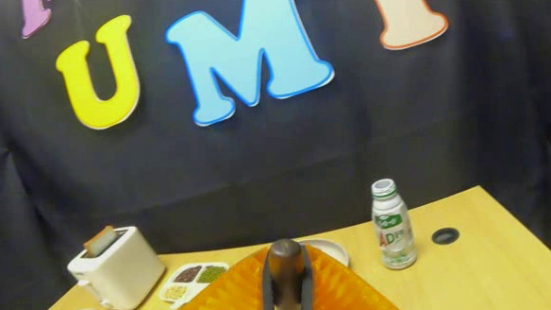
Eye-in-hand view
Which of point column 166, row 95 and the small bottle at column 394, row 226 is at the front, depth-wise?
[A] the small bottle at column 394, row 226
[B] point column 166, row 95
[A] the small bottle at column 394, row 226
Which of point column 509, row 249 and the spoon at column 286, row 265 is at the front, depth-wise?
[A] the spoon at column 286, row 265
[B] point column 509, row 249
[A] the spoon at column 286, row 265
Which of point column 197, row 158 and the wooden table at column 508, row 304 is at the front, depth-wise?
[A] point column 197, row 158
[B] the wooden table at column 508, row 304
[B] the wooden table at column 508, row 304
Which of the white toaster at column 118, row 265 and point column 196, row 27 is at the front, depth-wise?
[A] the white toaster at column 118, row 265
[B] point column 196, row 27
[A] the white toaster at column 118, row 265
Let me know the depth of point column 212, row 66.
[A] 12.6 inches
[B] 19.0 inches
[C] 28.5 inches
[C] 28.5 inches
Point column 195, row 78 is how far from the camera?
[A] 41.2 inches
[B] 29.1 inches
[B] 29.1 inches
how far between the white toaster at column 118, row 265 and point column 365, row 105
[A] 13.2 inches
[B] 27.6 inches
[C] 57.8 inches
[B] 27.6 inches
